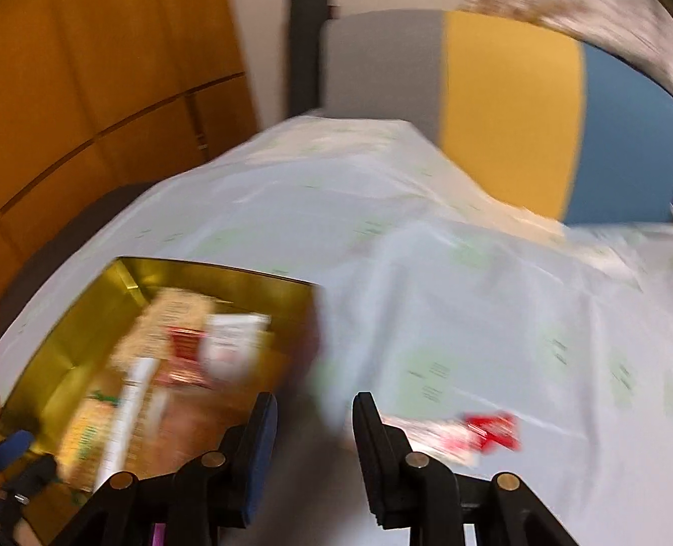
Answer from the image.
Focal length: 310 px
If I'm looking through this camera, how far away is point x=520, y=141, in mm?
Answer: It's about 660 mm away.
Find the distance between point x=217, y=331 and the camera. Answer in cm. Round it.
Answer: About 24 cm from the camera.
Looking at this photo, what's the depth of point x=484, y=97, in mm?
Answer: Point x=484, y=97 sits about 651 mm away.
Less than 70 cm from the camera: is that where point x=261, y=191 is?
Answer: yes
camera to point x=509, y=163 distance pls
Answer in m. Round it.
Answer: 0.71 m or so.
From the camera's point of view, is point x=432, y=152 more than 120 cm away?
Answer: no
